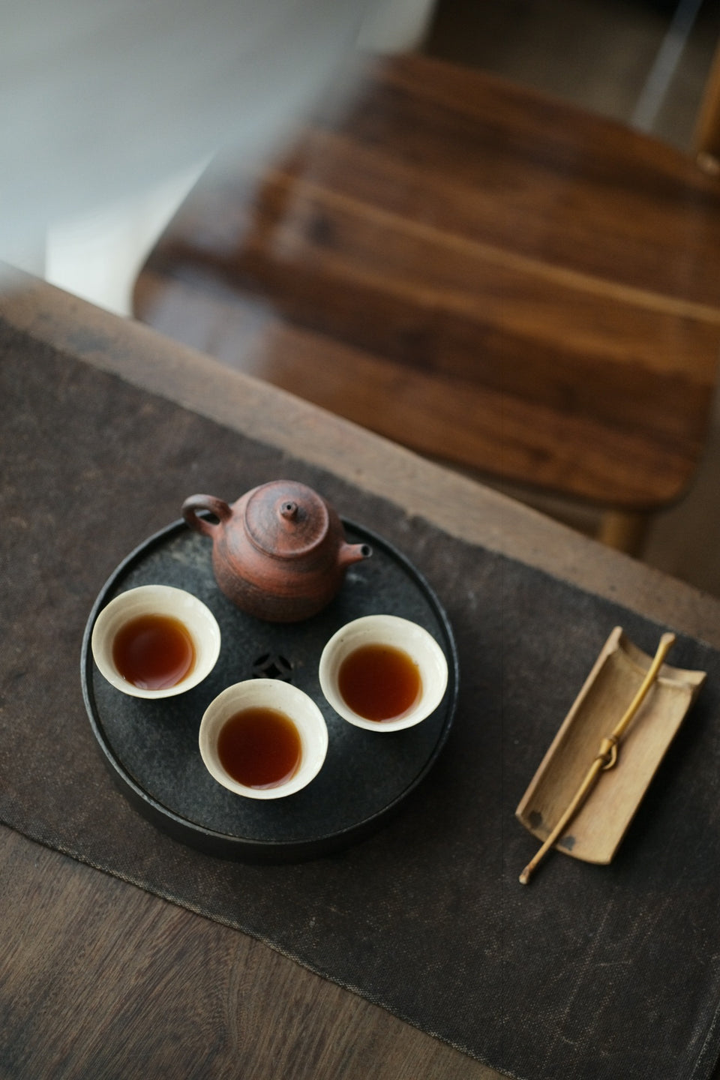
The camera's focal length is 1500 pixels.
viewer distance to the bamboo tea tray @ <586, 741>:
87.6 cm
shallower of the point at <188, 313> and the bamboo tea needle:
the bamboo tea needle
distance camera to the red clay teapot:
82.0 cm
the round dark tea tray @ <273, 653> depth from viewpoint:
86.1 cm
the teapot lid distance from lens:
81.4 cm
the white ceramic teacup @ <277, 704> observed depth:
82.4 cm
lens-to-point at <378, 457> distance:
97.9 cm
the point at <607, 673> distance from viewpoint:
89.6 cm
